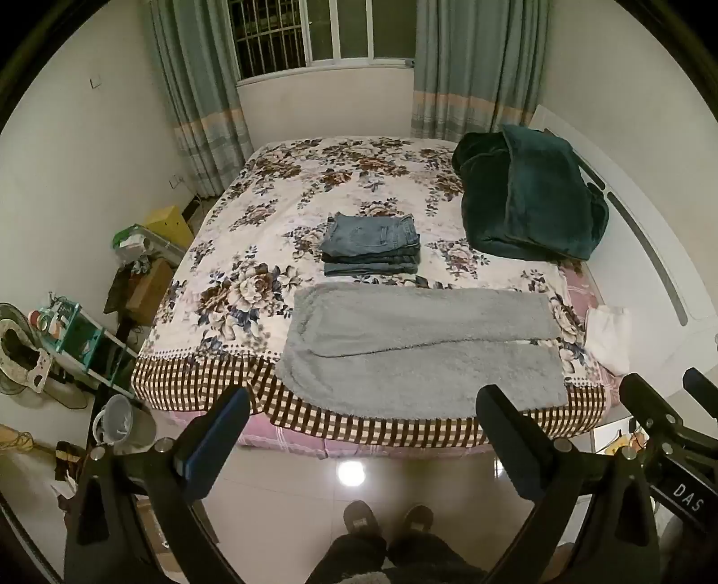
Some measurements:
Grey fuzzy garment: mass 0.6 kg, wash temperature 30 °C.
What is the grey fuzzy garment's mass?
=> 0.6 kg
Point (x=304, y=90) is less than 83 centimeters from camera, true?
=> Nope
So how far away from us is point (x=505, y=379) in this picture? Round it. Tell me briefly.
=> Its depth is about 67 centimeters.
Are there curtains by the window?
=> Yes, on both sides
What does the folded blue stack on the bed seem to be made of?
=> It seems to be made of denim.
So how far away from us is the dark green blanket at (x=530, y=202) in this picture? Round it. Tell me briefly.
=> 81 centimeters.
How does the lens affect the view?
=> Wide-angle distortion with dark corners
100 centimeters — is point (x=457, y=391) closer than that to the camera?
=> Yep
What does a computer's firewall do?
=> Filters network traffic
